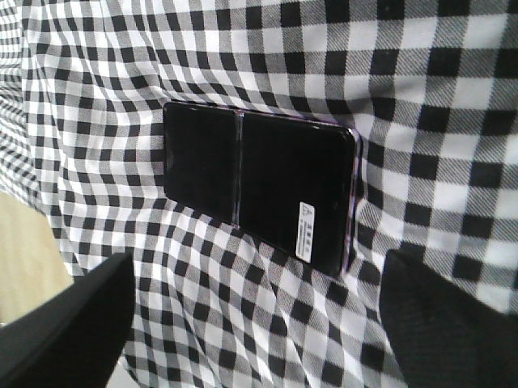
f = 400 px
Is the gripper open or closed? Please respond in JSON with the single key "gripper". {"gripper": "open"}
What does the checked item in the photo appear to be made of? The checked item appears to be made of woven fabric.
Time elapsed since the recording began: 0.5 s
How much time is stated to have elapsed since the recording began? 0.5 s
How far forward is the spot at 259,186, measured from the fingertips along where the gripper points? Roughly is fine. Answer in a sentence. The approach-axis offset between the TCP and the spot at 259,186 is 112 mm.
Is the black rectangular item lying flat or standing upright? The black rectangular item is lying flat.
